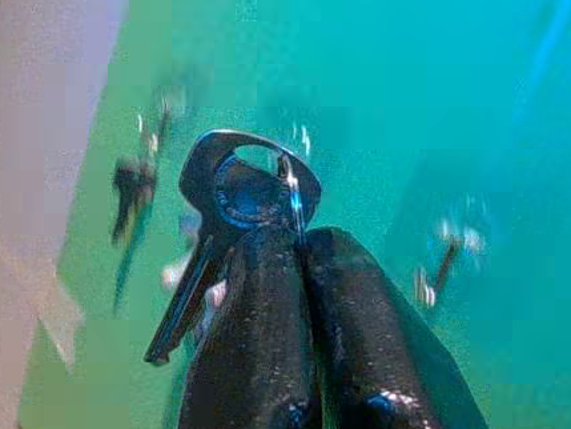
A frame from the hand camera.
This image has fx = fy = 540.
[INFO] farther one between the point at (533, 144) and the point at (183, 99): the point at (183, 99)
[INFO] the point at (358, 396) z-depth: 6 centimetres
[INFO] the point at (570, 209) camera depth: 17 centimetres
